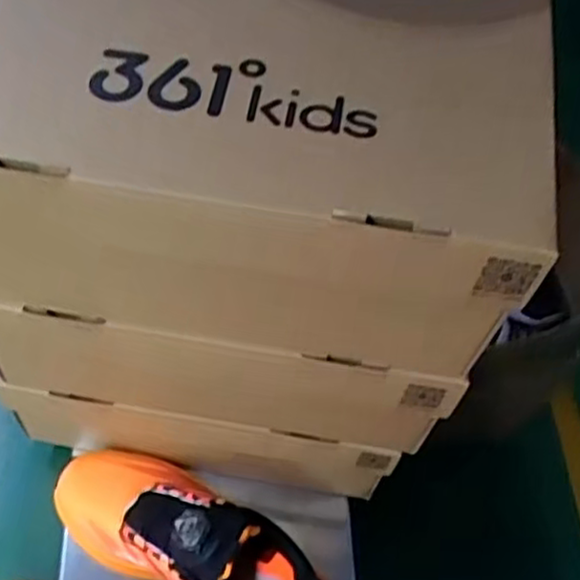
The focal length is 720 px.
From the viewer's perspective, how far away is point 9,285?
1.266 feet

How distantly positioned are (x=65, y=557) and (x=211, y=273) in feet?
1.076

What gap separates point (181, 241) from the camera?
332 mm

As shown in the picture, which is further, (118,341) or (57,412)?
(57,412)

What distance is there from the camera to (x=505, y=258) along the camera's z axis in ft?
1.035

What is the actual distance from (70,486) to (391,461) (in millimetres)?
244

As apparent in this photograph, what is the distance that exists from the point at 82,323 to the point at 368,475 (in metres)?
0.253

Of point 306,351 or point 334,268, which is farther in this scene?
point 306,351

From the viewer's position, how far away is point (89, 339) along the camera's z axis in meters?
0.421

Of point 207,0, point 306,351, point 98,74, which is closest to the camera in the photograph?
point 98,74

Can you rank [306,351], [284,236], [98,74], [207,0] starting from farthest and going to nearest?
[207,0]
[306,351]
[98,74]
[284,236]

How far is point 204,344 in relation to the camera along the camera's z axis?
40.6cm

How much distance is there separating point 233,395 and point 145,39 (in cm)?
28.8

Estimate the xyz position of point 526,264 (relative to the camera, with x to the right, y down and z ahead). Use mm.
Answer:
(96, -9, 316)

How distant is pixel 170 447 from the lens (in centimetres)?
54.7

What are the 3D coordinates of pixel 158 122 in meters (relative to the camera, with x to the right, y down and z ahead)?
(-0.063, -0.078, 0.345)

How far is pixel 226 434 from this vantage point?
0.511 meters

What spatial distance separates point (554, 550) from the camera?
84.0 centimetres

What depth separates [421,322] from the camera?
36.8cm

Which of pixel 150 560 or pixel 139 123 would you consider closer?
pixel 139 123

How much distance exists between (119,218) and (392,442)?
0.256 metres

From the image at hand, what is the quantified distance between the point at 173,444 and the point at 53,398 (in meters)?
0.100

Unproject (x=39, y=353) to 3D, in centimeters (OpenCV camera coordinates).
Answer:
(-16.0, 4.0, 44.4)
